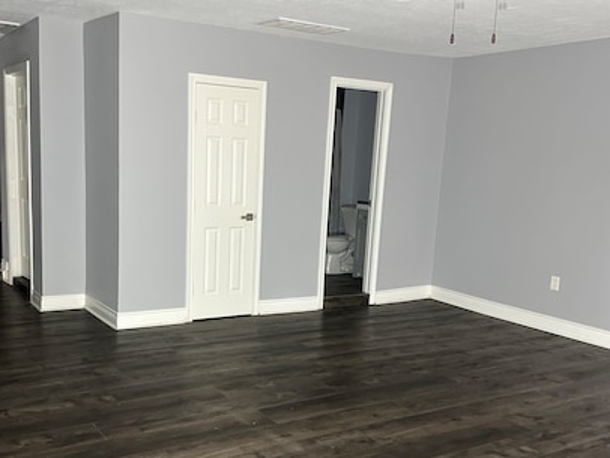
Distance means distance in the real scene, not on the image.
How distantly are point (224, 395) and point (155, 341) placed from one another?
1.21m

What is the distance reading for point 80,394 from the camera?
12.5 feet

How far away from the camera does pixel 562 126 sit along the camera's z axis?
19.0 ft

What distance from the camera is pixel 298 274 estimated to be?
6.16 m

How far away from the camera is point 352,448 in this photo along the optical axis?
3304 millimetres

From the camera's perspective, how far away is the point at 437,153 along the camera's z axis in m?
6.91

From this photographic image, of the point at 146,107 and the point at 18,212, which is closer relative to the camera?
the point at 146,107

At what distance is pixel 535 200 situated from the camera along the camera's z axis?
599 cm

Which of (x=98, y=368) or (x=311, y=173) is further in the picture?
(x=311, y=173)

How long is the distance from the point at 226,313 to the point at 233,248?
0.57 meters

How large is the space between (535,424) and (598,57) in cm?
317

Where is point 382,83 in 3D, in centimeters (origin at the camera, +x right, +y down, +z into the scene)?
(72, -136, 640)

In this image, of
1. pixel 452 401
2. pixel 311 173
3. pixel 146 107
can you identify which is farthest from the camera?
pixel 311 173

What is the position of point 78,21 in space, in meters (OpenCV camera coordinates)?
(-1.84, -1.68, 5.44)

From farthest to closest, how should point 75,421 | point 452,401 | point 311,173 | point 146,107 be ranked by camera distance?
point 311,173 → point 146,107 → point 452,401 → point 75,421

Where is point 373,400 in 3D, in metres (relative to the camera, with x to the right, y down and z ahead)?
(0.41, 1.04, 3.99)

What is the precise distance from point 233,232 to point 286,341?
3.73ft

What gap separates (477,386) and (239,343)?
1.78 meters

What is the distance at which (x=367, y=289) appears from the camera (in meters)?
6.68

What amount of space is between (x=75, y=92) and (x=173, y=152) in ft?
3.37

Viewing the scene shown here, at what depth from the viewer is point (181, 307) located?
5495 millimetres

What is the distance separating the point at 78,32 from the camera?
18.0 ft

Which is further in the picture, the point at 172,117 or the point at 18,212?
the point at 18,212
